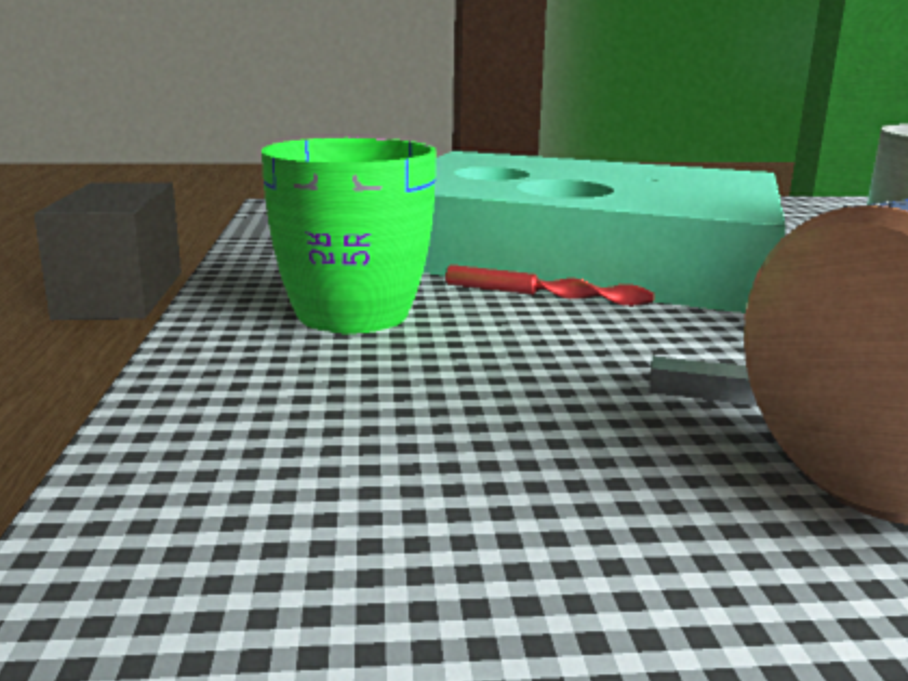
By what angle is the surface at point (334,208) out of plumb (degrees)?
2°.
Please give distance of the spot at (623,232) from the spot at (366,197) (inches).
5.5in.
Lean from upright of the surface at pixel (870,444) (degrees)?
0°.
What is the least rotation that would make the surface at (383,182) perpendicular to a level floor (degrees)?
1°.
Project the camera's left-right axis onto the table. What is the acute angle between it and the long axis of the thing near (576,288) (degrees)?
17°.
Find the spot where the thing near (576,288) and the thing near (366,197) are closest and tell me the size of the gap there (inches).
1.2in.
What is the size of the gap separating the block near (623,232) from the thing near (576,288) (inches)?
0.2in.
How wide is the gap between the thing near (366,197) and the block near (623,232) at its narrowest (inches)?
1.4in.
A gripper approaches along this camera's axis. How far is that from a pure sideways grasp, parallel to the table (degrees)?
22°.
